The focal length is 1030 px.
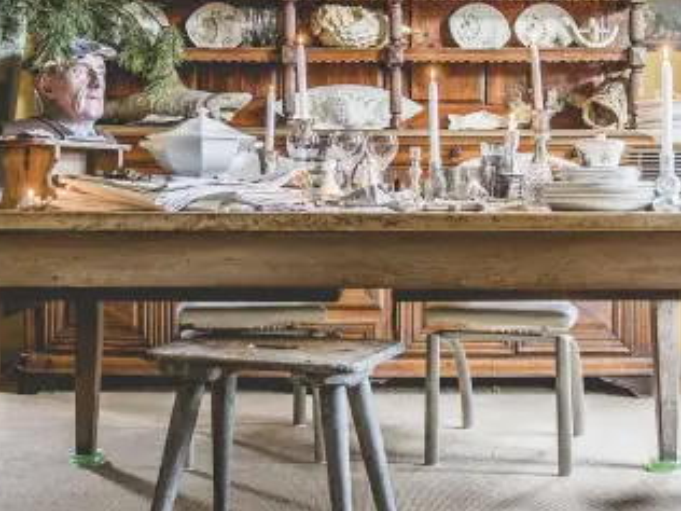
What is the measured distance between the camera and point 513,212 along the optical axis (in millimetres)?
2092

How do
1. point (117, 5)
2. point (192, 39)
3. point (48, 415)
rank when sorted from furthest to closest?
1. point (192, 39)
2. point (48, 415)
3. point (117, 5)

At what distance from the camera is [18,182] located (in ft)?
7.05

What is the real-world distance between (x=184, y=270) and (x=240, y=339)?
0.19 metres

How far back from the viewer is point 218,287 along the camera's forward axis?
2104 mm

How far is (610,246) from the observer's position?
83.1 inches

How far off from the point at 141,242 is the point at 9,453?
1.50m

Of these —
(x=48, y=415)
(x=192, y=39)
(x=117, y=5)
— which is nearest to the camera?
(x=117, y=5)

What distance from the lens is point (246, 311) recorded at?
312 centimetres

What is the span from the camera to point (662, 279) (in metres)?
2.12

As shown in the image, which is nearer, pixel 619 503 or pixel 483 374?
pixel 619 503

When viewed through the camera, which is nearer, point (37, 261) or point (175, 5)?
point (37, 261)

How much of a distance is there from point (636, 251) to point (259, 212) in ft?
2.54

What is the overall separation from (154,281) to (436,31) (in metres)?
3.01

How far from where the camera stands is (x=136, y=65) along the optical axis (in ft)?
8.88

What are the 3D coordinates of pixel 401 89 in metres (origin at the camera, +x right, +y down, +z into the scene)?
(0.28, -0.75, 4.61)

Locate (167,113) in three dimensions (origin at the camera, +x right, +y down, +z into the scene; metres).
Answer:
(-0.75, -0.62, 4.41)

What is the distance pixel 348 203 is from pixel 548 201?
1.47ft

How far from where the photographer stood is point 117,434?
11.8 feet

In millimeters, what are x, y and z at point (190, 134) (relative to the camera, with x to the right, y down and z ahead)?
(-352, -283, 2385)

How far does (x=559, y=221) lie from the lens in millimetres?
2035

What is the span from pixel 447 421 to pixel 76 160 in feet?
5.36

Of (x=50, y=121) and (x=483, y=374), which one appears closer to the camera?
(x=50, y=121)
